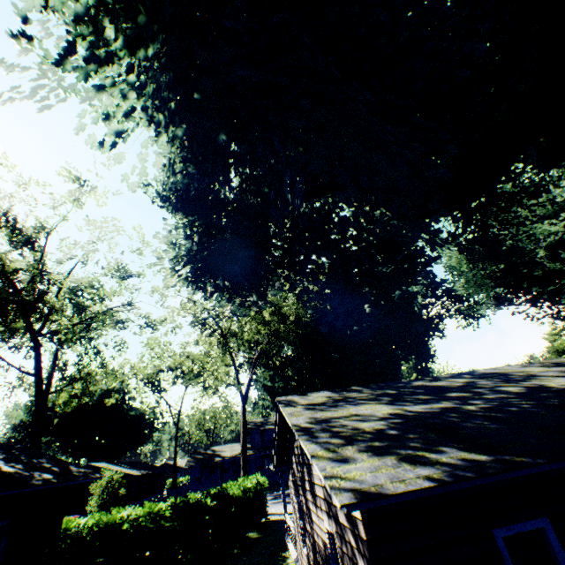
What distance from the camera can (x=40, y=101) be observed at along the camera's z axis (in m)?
6.95

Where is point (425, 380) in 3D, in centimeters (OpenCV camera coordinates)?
(518, 358, 1027)

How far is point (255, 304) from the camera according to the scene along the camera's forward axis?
13.4 metres

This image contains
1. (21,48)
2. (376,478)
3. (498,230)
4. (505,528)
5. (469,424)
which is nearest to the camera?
(376,478)

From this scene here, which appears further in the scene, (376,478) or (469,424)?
(469,424)

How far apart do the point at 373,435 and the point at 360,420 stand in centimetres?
103

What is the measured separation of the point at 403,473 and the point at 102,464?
5022cm

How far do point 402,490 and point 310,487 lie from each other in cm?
573

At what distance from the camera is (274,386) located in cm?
4306

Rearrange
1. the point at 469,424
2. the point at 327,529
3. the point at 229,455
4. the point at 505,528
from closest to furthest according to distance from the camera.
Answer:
the point at 505,528
the point at 469,424
the point at 327,529
the point at 229,455

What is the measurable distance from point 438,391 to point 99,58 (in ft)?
36.2

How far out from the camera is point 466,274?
30.4 metres

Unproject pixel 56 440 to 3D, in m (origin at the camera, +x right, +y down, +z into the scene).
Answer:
(-43.99, 30.90, 55.09)

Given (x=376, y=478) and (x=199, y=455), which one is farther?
(x=199, y=455)

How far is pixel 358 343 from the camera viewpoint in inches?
1634

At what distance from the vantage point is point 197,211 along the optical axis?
996 cm

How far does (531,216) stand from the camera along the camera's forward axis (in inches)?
493

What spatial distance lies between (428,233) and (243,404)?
2648 cm

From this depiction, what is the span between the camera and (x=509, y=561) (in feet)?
14.2

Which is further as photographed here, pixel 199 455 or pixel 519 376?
pixel 199 455

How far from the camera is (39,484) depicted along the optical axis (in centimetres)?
1048

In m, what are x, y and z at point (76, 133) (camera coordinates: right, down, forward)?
(-4.18, -3.02, 5.73)

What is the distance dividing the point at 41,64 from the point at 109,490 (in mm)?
29633
